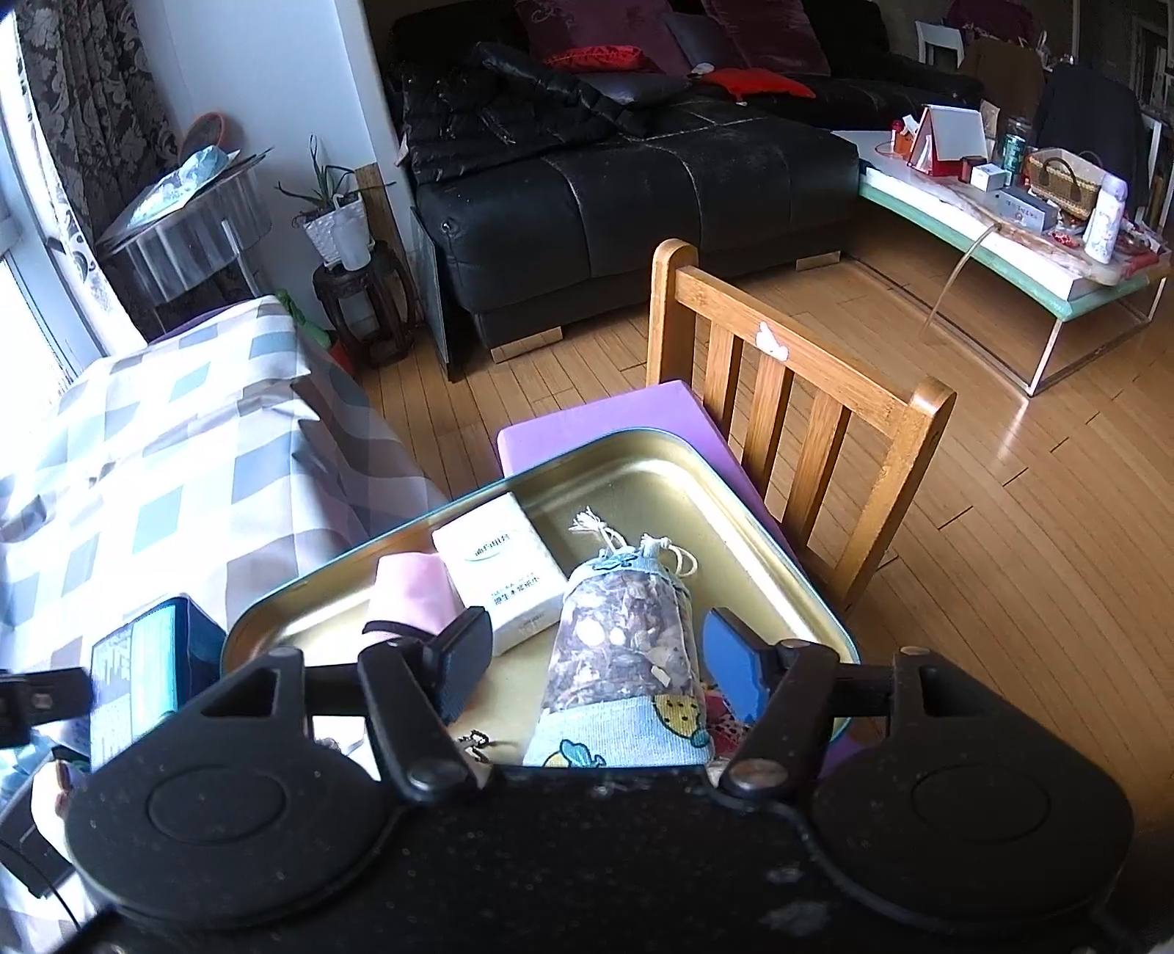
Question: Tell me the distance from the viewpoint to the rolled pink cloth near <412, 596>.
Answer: The camera is 251 mm from the rolled pink cloth near <412, 596>.

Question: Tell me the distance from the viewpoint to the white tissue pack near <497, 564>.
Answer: The camera is 268 mm from the white tissue pack near <497, 564>.

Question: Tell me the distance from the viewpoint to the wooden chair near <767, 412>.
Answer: The camera is 349 mm from the wooden chair near <767, 412>.

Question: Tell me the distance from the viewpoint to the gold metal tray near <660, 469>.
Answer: The camera is 318 mm from the gold metal tray near <660, 469>.

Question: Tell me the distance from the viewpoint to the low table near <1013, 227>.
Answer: The camera is 742 mm from the low table near <1013, 227>.

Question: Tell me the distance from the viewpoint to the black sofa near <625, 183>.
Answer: The camera is 902 mm from the black sofa near <625, 183>.

